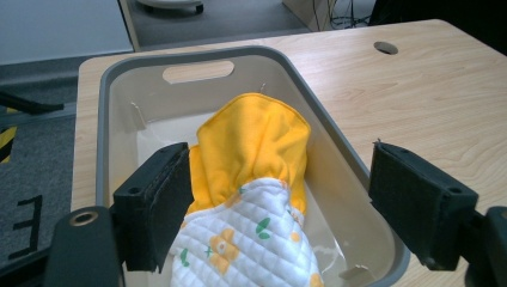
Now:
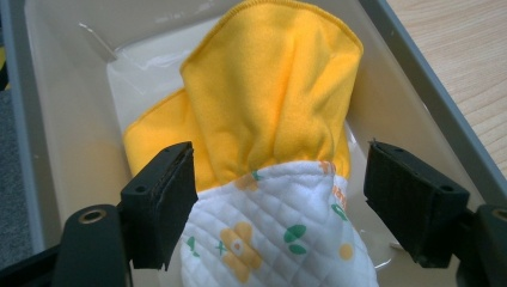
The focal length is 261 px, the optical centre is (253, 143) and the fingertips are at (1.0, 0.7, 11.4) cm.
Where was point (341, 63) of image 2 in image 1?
[296, 133]
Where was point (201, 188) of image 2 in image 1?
[199, 208]
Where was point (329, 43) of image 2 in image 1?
[289, 121]
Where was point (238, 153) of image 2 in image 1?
[229, 182]
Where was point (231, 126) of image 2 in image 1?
[226, 165]
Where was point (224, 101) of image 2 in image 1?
[223, 150]
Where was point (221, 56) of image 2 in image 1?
[226, 123]
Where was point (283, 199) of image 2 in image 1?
[257, 203]
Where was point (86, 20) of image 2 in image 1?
[136, 101]
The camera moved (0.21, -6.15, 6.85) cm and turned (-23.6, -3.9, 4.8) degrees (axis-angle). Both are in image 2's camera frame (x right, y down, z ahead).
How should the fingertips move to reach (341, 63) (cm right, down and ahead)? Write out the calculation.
In image 1: (296, 133)
Lens distortion: small
With the camera's turn undone = (296, 133) rotated by (23.6, 3.9, -4.8) degrees = (315, 11)
Shift in y = 11 - 63 = -52 px
Pixels from centre = 11 - 143 = -132 px
Depth = (focal length × move down - pixels from centre × move ahead) / shift = (261 × (-6.15) - (-132) × 6.85) / (-52) = (-1605.15 - (-904.2)) / (-52) = -700.95 / (-52) = 13.5 cm
Right of the camera = (x - centre x) × depth / focal length = (341 - 253) × 13.5 / 261 = 4.6 cm
Down from the camera = (y - centre y) × depth / focal length = (63 - 143) × 13.5 / 261 = -4.1 cm
From the fingertips = (right, down, depth) - fingertips = (4.6, -4.1, 13.5) - (1.0, 0.7, 11.4) = (3.6, -4.8, 2.1) cm
Between the fingers? no
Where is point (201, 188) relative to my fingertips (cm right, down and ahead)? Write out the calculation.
In image 1: (199, 208)
Lens distortion: small
With the camera's turn undone = (199, 208) rotated by (23.6, 3.9, -4.8) degrees = (219, 102)
Shift in y = 102 - 188 = -86 px
Pixels from centre = 102 - 143 = -41 px
Depth = (focal length × move down - pixels from centre × move ahead) / shift = (261 × (-6.15) - (-41) × 6.85) / (-86) = (-1605.15 - (-280.85)) / (-86) = -1324.3 / (-86) = 15.4 cm
Right of the camera = (x - centre x) × depth / focal length = (201 - 253) × 15.4 / 261 = -3.1 cm
Down from the camera = (y - centre y) × depth / focal length = (188 - 143) × 15.4 / 261 = 2.7 cm
From the fingertips = (right, down, depth) - fingertips = (-3.1, 2.7, 15.4) - (1.0, 0.7, 11.4) = (-4.1, 2.0, 4.0) cm
Between the fingers? no
